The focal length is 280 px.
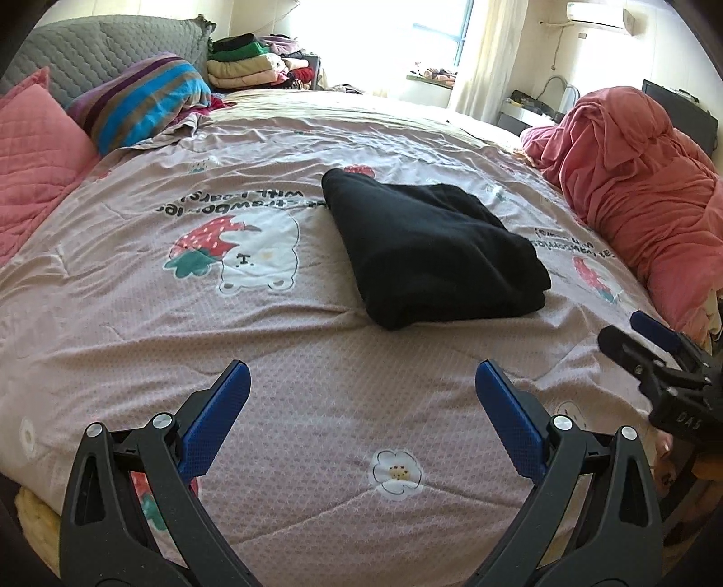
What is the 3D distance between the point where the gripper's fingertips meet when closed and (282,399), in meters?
0.072

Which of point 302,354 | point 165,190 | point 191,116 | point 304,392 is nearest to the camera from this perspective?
point 304,392

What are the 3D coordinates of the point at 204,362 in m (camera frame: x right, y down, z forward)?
(-0.111, 0.053, 0.171)

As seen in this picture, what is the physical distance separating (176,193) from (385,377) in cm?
39.2

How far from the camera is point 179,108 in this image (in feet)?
1.862

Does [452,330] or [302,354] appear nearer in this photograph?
[302,354]

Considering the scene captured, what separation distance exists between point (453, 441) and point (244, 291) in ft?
0.679

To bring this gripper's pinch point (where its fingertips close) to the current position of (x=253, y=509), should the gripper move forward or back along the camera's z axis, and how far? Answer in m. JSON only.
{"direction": "back", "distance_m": 0.020}

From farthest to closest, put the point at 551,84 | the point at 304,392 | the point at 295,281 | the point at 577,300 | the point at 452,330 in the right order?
the point at 551,84 > the point at 577,300 > the point at 295,281 > the point at 452,330 > the point at 304,392

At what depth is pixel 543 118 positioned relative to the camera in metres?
1.830

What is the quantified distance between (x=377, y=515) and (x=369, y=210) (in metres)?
0.243

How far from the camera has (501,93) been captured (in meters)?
2.212

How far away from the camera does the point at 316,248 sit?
296 millimetres

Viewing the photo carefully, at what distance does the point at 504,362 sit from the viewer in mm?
210

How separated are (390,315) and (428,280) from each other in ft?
0.129

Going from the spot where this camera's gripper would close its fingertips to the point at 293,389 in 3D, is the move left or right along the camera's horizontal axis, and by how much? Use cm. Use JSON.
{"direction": "left", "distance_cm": 4.5}

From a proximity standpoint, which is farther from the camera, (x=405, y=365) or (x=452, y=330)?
(x=452, y=330)

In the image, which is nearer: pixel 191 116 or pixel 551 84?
pixel 191 116

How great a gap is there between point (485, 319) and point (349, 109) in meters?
1.102

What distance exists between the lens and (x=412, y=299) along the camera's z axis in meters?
0.199

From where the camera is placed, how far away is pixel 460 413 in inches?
6.83

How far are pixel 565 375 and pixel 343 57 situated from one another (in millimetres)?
2967

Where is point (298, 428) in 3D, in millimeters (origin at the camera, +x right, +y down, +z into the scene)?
(-38, 87, 153)

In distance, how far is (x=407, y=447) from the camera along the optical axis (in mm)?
154

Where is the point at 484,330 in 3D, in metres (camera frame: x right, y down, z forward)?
(0.111, 0.038, 0.231)

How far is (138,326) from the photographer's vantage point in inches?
7.06

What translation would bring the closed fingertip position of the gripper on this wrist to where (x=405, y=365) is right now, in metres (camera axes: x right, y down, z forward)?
(0.033, 0.023, 0.068)
